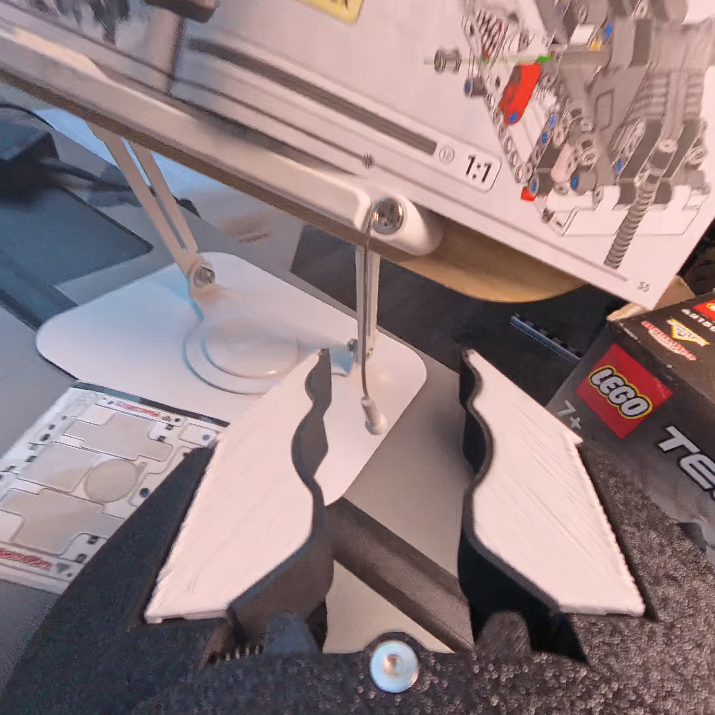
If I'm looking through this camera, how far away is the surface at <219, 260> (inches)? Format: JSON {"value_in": 15.2}
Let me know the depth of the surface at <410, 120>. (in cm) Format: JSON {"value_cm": 13.1}
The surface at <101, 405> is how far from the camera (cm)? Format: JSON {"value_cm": 25.7}
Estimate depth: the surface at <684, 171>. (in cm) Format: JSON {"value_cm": 10.6}
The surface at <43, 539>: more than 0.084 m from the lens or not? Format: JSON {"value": true}
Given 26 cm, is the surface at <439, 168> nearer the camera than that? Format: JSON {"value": true}
